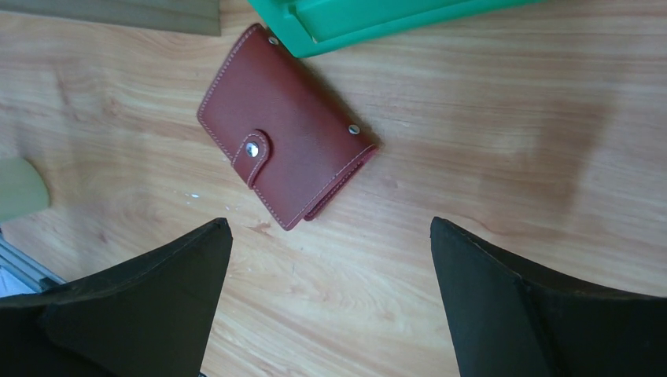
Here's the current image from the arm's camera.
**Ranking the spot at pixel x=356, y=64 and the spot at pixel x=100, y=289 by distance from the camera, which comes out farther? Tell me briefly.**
The spot at pixel x=356, y=64 lies farther out.

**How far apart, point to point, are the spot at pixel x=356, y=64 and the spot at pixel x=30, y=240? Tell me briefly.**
It's about 614 mm.

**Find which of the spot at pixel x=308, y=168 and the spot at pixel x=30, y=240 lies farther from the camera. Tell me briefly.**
The spot at pixel x=30, y=240, it's more distant.

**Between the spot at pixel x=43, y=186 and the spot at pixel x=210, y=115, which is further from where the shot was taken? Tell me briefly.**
It's the spot at pixel x=43, y=186.

